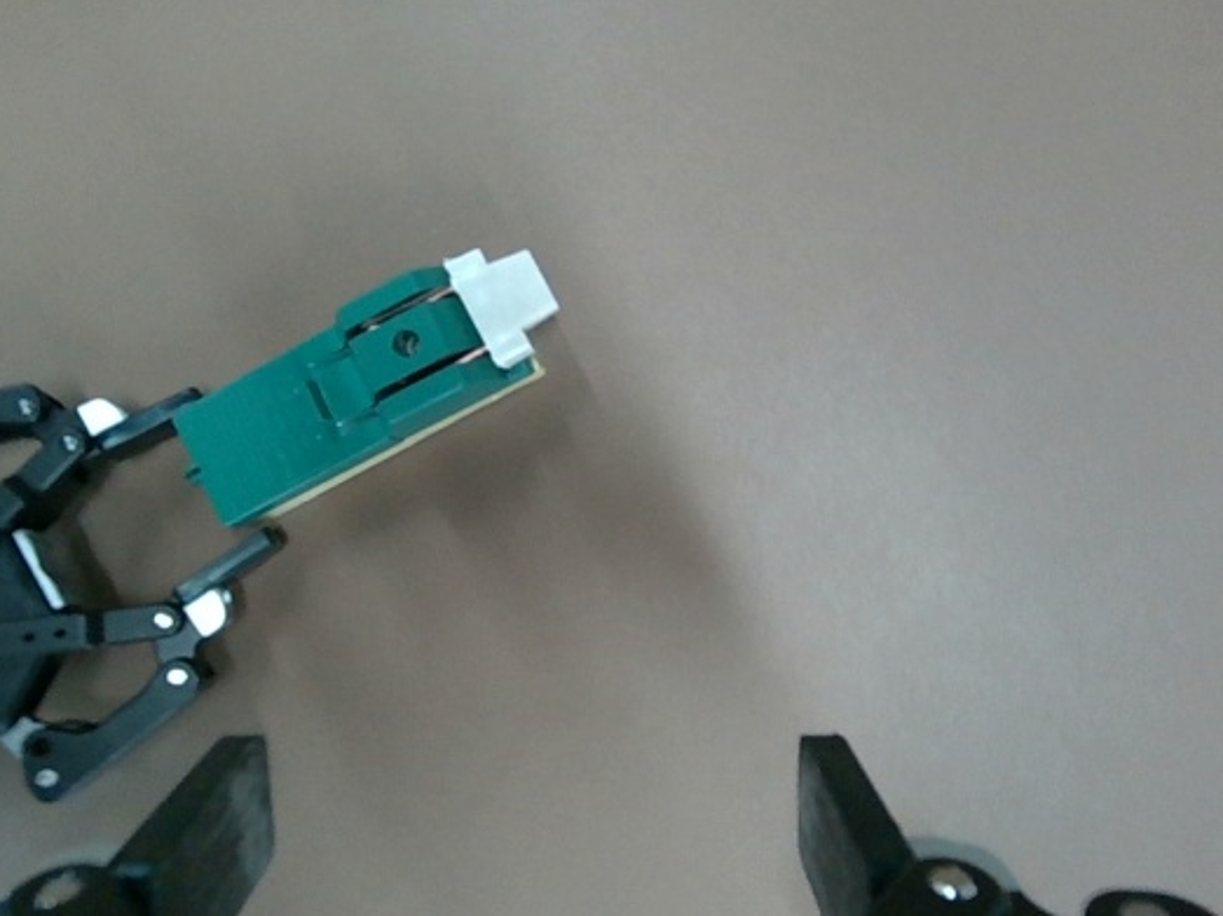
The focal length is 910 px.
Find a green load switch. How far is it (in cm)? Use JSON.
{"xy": [422, 352], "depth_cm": 28.3}
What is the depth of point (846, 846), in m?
0.121
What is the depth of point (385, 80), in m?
0.332
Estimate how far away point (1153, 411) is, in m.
0.303
